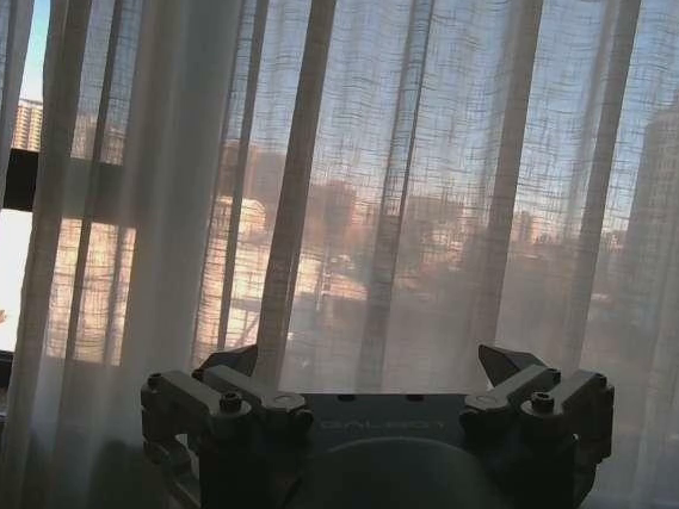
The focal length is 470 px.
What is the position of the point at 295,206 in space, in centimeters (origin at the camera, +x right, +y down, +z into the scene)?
(-5.1, -5.5, 54.2)

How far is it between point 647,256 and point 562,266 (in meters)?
0.108

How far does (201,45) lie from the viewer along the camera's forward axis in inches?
20.62

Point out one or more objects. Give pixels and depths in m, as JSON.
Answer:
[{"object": "curtains", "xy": [423, 135], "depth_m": 0.541}]

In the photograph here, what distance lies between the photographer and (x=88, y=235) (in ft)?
1.759

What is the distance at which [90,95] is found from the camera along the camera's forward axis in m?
0.523

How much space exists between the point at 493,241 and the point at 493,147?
0.364 ft

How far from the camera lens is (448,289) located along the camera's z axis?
545 millimetres

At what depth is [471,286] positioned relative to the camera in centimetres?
54.6

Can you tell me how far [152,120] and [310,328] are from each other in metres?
0.295

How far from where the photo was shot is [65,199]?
1.734ft

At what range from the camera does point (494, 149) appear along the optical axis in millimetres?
543

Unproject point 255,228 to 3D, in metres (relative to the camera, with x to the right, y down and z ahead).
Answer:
(-0.097, -0.031, 0.544)

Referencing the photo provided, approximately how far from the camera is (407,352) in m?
0.548

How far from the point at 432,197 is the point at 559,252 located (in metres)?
0.165
